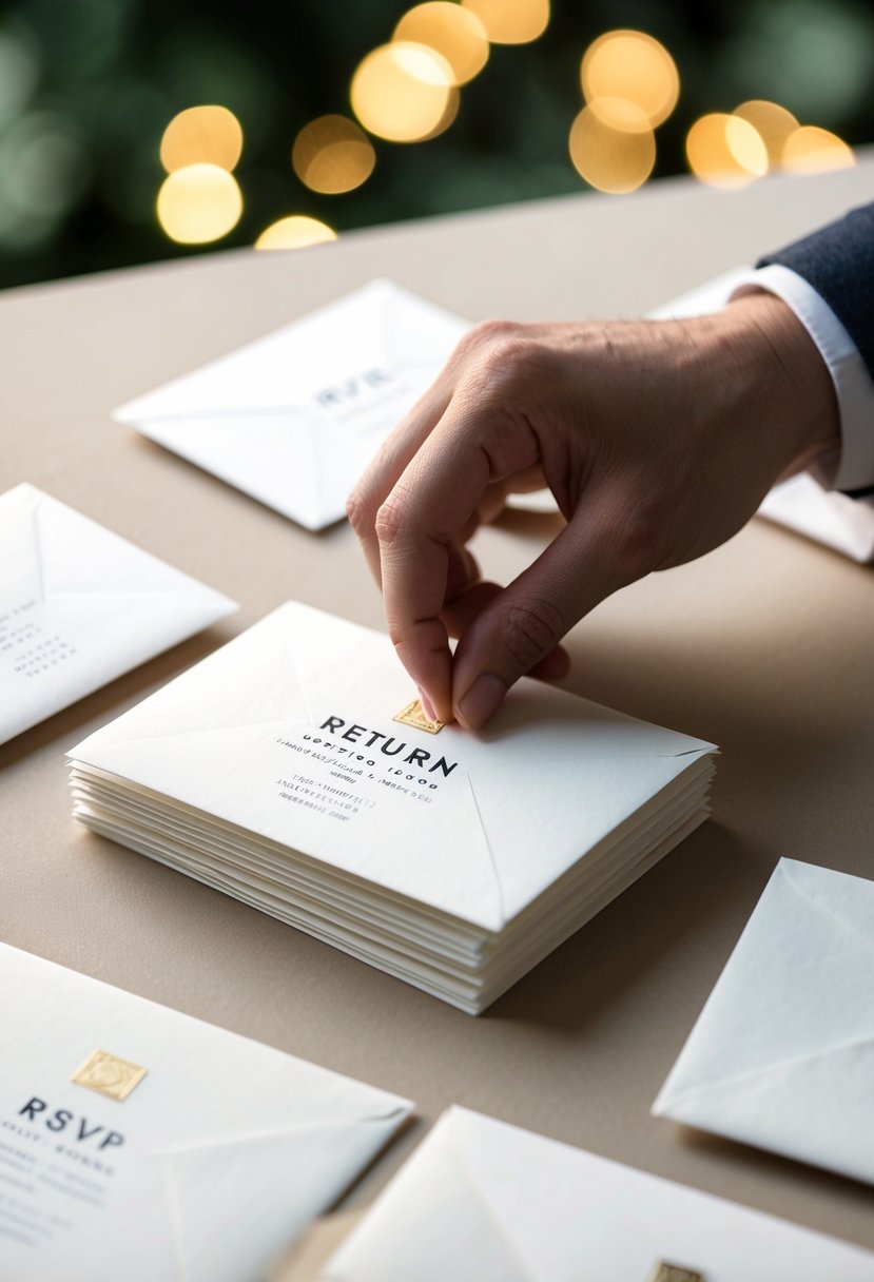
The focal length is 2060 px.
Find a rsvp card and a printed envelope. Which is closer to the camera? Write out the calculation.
Rsvp card: pixel (305, 399), depth ≈ 70.2 cm
Printed envelope: pixel (387, 766), depth ≈ 52.5 cm
Compare the depths: 52.5 < 70.2
Answer: printed envelope
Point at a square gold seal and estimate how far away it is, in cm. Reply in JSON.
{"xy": [109, 1074], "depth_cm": 47.1}
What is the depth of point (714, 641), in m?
0.600
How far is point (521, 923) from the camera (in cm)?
48.8
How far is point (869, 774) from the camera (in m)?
0.553
